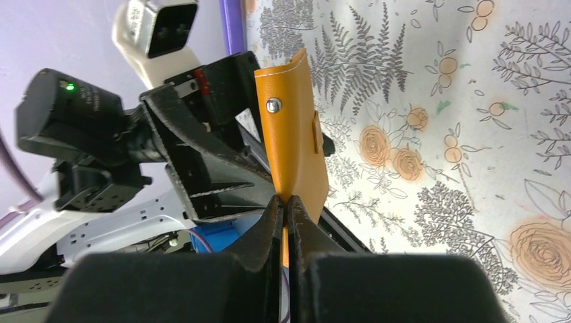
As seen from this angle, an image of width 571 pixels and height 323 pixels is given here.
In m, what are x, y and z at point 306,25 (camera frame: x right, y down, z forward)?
(0.020, -0.159, 0.332)

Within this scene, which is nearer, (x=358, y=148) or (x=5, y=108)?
(x=358, y=148)

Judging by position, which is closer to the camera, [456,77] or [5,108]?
[456,77]

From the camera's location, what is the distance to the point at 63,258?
421mm

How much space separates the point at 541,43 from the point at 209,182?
21.0cm

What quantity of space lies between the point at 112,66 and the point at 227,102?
0.501 m

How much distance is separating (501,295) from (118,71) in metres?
0.720

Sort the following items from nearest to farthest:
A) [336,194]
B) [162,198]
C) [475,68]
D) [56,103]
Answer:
1. [475,68]
2. [56,103]
3. [336,194]
4. [162,198]

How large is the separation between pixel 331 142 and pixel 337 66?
0.090 metres

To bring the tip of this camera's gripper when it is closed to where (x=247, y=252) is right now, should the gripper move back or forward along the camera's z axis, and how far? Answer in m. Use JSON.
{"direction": "back", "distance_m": 0.071}

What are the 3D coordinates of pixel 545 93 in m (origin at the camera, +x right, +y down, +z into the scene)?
(0.134, -0.037, 0.150)

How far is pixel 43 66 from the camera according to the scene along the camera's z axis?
556 mm

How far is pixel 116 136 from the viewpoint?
25.1 cm

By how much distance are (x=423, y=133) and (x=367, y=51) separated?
0.090 metres

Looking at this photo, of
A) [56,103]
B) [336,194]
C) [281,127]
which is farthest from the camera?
[336,194]

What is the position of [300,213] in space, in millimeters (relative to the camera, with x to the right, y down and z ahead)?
(5, 19, 116)

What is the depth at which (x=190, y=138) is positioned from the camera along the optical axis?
186 mm

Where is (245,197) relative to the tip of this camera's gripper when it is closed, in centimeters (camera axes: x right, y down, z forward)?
(-2.9, 0.5, 5.7)

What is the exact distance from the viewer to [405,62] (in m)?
0.223

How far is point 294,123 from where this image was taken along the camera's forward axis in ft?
0.430

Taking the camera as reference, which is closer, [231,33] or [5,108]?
[231,33]

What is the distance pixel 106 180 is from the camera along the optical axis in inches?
11.30

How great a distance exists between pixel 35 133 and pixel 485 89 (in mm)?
306

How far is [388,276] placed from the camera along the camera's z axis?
32mm

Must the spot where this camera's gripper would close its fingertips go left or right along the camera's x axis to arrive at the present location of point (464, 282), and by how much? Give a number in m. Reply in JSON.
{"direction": "right", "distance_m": 0.020}

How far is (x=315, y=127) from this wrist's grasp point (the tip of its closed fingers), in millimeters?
43

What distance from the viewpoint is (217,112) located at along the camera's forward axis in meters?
0.244
